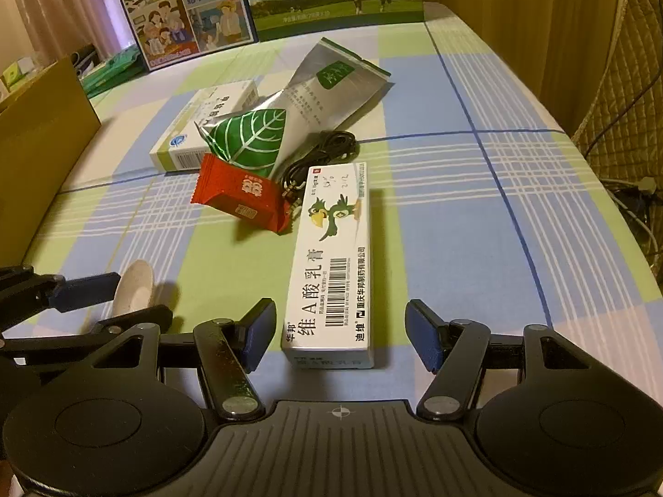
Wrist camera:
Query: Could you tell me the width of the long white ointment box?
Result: Approximately 3.9 cm
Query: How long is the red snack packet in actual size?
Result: Approximately 6.6 cm
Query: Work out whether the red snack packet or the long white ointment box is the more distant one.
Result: The red snack packet
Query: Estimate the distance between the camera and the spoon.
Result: Approximately 18.8 cm
